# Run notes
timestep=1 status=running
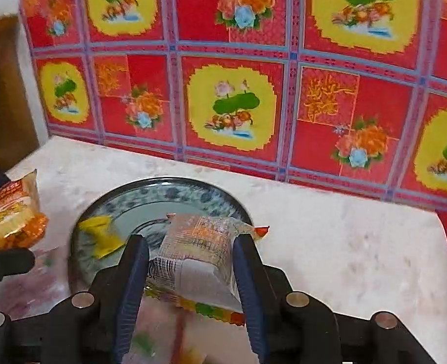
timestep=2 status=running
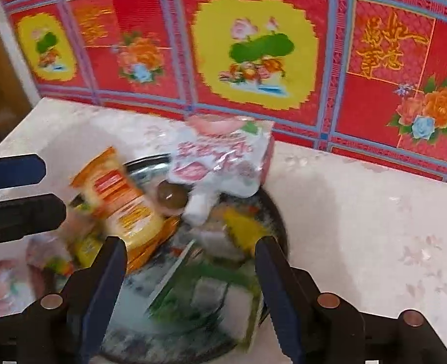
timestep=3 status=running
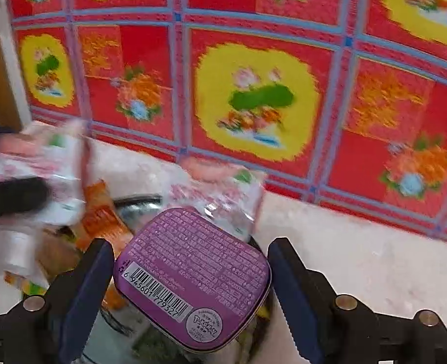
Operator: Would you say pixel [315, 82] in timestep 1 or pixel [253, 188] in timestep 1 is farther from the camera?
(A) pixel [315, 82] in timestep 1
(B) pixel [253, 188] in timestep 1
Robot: B
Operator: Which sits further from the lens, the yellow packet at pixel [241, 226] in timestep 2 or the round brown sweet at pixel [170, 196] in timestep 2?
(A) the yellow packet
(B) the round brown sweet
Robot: B
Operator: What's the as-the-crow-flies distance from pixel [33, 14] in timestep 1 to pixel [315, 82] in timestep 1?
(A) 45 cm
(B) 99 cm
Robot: A
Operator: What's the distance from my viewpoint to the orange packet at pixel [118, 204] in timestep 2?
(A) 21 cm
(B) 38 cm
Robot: A
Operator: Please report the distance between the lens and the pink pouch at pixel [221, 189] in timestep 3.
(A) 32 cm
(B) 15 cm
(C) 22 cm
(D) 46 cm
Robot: C
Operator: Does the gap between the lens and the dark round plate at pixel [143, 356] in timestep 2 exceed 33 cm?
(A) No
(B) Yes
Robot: A
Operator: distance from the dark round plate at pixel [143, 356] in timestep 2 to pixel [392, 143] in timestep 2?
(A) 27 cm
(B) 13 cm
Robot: A
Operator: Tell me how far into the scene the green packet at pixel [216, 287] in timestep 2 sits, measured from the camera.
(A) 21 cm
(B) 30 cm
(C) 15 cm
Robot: C
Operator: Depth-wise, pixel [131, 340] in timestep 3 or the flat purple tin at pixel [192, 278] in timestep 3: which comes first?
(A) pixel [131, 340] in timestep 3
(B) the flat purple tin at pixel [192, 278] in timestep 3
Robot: B
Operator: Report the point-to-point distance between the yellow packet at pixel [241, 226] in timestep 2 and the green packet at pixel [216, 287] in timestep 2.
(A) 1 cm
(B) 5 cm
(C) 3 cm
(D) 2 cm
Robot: B
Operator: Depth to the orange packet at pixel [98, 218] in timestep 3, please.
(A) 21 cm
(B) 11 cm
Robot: A
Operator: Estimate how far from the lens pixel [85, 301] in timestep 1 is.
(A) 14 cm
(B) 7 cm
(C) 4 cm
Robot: B
